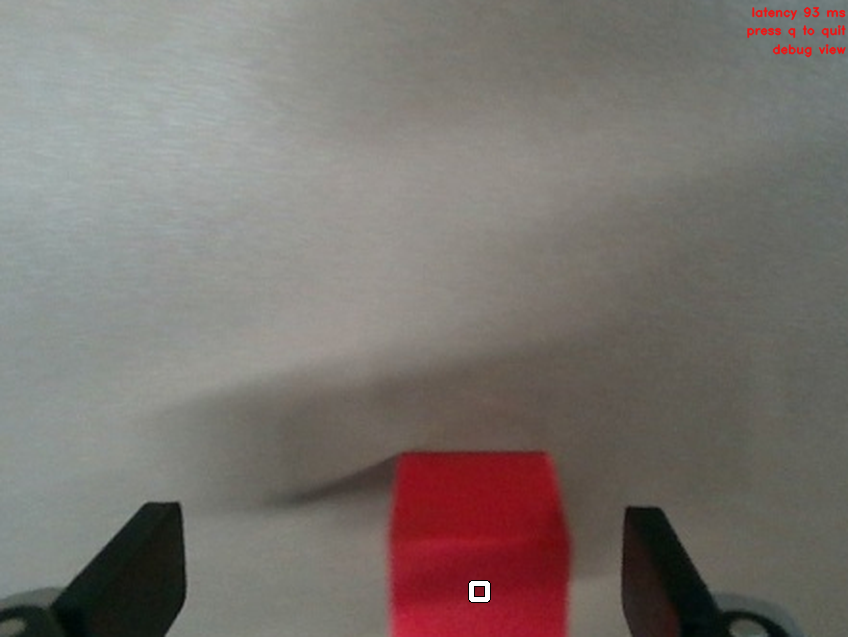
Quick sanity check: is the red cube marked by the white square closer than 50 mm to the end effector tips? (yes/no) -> yes
